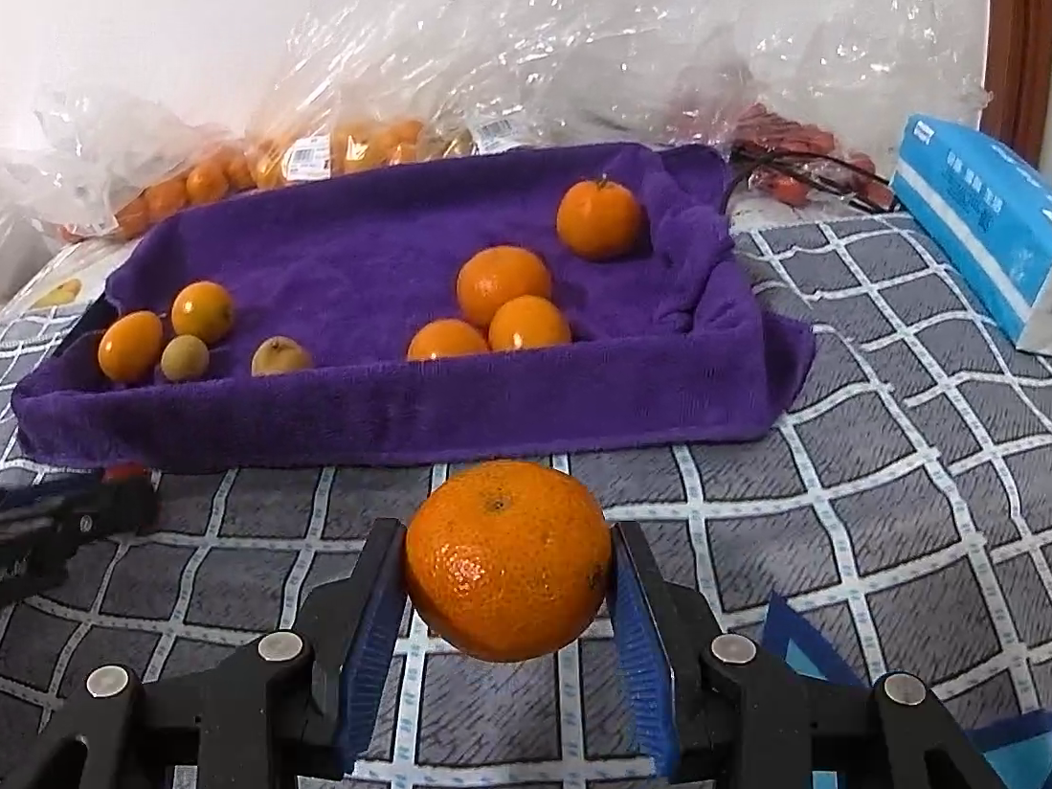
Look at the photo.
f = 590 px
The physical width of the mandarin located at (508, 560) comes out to 39 mm.
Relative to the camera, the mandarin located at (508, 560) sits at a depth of 101 mm.
